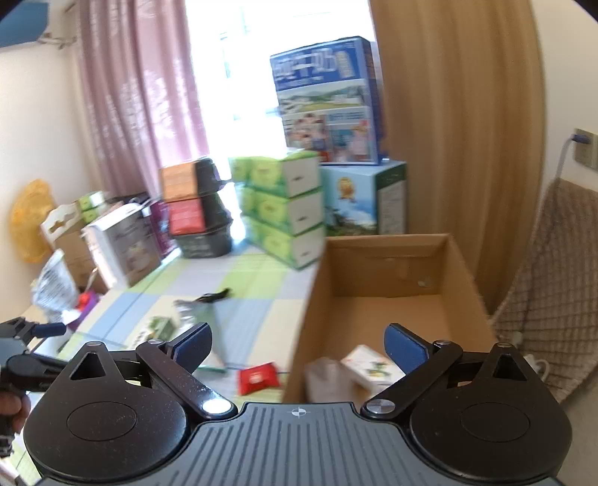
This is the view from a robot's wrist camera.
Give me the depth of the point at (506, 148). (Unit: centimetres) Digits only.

56.2

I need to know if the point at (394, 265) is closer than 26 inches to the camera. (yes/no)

yes

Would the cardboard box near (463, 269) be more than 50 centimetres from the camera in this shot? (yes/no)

no

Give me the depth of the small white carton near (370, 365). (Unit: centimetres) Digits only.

32.9

